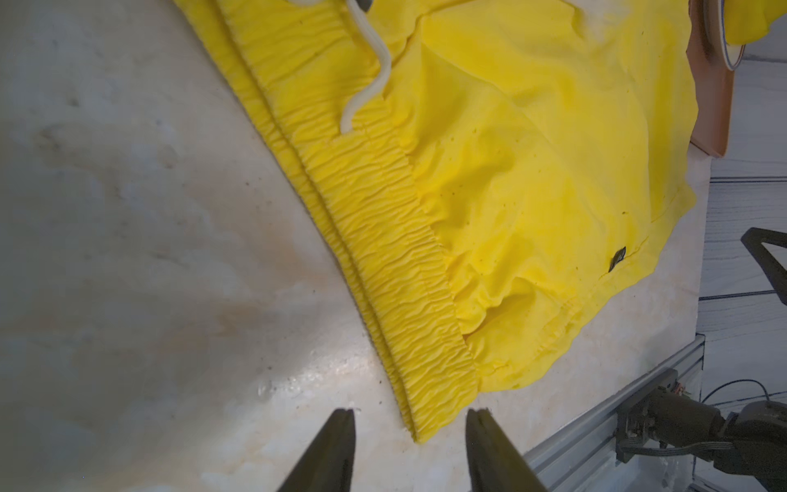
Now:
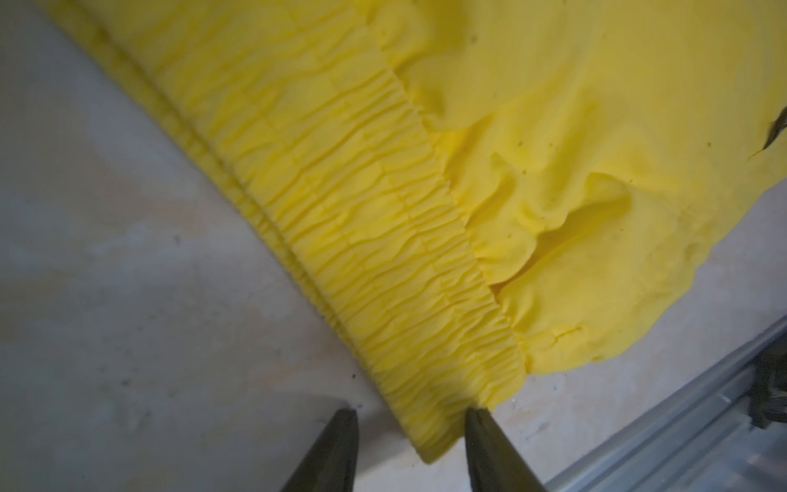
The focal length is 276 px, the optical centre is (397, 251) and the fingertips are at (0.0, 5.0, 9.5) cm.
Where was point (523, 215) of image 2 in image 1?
[480, 297]
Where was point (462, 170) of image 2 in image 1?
[454, 273]
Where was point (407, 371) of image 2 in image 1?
[420, 378]
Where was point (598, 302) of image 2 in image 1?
[512, 349]
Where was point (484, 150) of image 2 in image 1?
[465, 263]
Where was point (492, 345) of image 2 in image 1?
[463, 368]
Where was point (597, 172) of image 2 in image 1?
[518, 277]
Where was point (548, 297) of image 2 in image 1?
[491, 344]
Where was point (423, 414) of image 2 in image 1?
[424, 406]
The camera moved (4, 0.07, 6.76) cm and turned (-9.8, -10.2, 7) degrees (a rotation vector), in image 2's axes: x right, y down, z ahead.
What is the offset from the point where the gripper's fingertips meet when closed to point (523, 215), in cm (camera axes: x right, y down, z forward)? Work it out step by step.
Same point in image 1: (480, 297)
Lens distortion: small, but non-square pixels can throw off triangulation
Depth ≈ 9.3 cm
Right of the camera = (x − centre x) × depth ÷ focal length = (523 − 397) × 9.3 ÷ 276 = 4.2 cm
Down from the camera = (y − centre y) × depth ÷ focal length = (215 − 251) × 9.3 ÷ 276 = -1.2 cm
From the fingertips = (right, down, depth) − fingertips = (4.2, -1.2, 9.3) − (0.0, 5.0, 9.5) = (4.2, -6.2, -0.2) cm
Would closing now pinch that exact spot? no
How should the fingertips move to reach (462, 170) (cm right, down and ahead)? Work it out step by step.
Same point in image 1: (454, 273)
Lens distortion: small
Corrected for the turn = (454, 273) rotated by (9.8, 10.2, -7) degrees = (508, 215)
Disparity in x = 508 − 462 = 46 px
Pixels from centre = 508 − 397 = 111 px
Depth = (focal length × move right − pixels from centre × move ahead) ÷ disparity = (276 × 4 − 111 × 6.76) ÷ 46 = (1104 − 750.36) ÷ 46 = 353.64 ÷ 46 = 7.7 cm
Right of the camera = (x − centre x) × depth ÷ focal length = (462 − 397) × 7.7 ÷ 276 = 1.8 cm
Down from the camera = (y − centre y) × depth ÷ focal length = (170 − 251) × 7.7 ÷ 276 = -2.3 cm
From the fingertips = (right, down, depth) − fingertips = (1.8, -2.3, 7.7) − (0.0, 5.0, 9.5) = (1.8, -7.3, -1.8) cm
Would closing now pinch that exact spot? no
